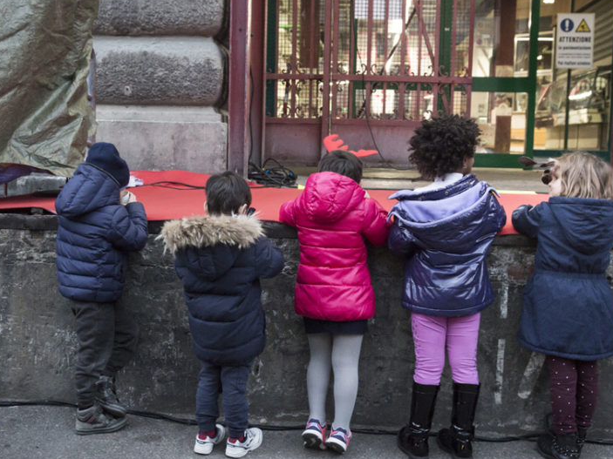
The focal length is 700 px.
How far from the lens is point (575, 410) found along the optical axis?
3173 mm

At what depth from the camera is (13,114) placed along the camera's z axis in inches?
137

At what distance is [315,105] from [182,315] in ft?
10.9

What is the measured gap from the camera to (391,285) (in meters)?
3.42

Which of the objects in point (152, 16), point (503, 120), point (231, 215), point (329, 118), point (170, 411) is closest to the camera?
point (231, 215)

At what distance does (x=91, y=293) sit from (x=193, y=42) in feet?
8.89

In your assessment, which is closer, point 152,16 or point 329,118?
point 152,16

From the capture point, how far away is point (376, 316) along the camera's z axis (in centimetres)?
346

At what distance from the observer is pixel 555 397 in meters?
3.15

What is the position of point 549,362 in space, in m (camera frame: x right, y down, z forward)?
(1.08, 0.59, 3.15)

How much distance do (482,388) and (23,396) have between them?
233cm

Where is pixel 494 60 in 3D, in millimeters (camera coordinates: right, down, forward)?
(2182, -1962, 8099)

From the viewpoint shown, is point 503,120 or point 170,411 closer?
point 170,411

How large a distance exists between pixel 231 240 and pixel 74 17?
67.2 inches

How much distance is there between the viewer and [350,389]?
324cm

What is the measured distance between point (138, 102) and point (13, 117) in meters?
1.93

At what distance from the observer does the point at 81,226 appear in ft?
10.3

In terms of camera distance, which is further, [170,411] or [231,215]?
[170,411]

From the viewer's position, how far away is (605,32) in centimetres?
876

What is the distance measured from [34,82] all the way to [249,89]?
2.57 metres

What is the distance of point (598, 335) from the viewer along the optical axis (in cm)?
306

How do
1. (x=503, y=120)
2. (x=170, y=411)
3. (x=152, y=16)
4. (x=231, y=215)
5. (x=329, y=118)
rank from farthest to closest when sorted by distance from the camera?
1. (x=503, y=120)
2. (x=329, y=118)
3. (x=152, y=16)
4. (x=170, y=411)
5. (x=231, y=215)

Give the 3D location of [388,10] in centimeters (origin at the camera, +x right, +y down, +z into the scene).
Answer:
(72, -193, 614)
